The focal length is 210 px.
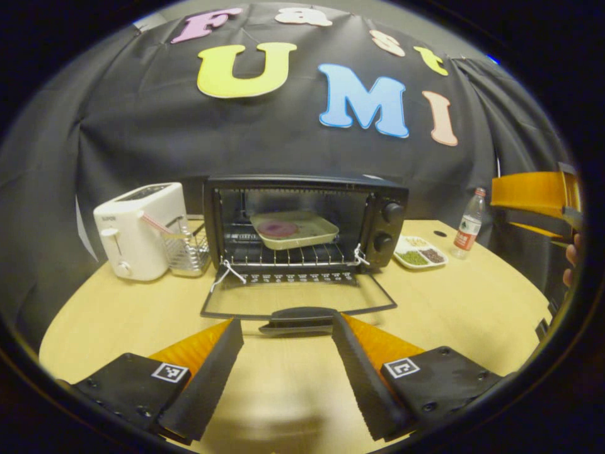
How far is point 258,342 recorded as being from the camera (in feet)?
0.752

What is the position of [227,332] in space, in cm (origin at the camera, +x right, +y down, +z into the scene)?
(-4.9, 8.1, 11.2)

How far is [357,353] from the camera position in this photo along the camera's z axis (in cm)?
8.8

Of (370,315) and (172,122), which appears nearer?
(370,315)

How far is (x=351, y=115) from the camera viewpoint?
0.572 m

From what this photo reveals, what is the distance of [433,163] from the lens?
0.678 m

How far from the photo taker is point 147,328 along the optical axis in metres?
0.202

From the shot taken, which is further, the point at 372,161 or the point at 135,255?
the point at 372,161

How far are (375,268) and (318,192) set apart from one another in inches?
9.71

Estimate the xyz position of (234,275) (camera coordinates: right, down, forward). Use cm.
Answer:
(-13.0, 10.8, 36.3)

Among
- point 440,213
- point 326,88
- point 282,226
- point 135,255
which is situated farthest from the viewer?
point 440,213

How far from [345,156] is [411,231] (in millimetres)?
376

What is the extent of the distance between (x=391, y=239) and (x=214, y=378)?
0.372 m

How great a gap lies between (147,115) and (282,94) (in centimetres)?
45.5

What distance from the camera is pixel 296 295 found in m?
0.333

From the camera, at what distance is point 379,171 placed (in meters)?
0.662

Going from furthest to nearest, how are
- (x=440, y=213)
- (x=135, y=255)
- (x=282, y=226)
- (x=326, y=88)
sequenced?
(x=440, y=213) > (x=326, y=88) > (x=282, y=226) > (x=135, y=255)

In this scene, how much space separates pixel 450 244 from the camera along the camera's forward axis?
0.566 meters

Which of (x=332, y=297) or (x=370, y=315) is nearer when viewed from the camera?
(x=370, y=315)

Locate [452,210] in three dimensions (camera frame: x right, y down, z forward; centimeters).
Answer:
(75.7, -9.8, 79.7)

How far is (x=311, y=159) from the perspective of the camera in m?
0.612

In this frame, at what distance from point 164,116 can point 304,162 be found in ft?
1.643

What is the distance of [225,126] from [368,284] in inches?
24.12
